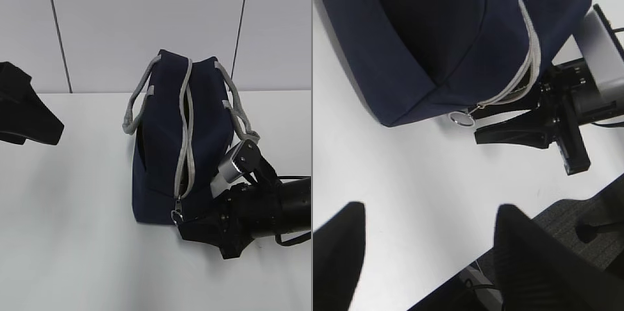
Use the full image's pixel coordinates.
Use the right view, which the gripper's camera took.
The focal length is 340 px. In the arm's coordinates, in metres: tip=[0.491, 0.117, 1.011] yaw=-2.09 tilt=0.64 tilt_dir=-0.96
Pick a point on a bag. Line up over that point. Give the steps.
Bag: at (435, 48)
Where the gripper would land: (357, 232)
Error right in the image ≈ 0.030 m
Error up in the image ≈ 0.130 m
Image right, in the arm's axes = (cos(yaw), sin(yaw)) = (cos(-2.09), sin(-2.09)) = (-0.496, -0.868)
Image up, in the arm's axes = (-sin(yaw), cos(yaw)) = (0.868, -0.496)
Move = error right * image right + error up * image up = 0.030 * (-0.496, -0.868) + 0.130 * (0.868, -0.496) = (0.098, -0.091) m
Goal = tip + move = (0.491, 0.117) + (0.098, -0.091) = (0.589, 0.026) m
Length of the move = sqrt(0.098^2 + (-0.091)^2) = 0.134 m
Lined up before moving (within 0.02 m)? 0.134 >= 0.02, so no
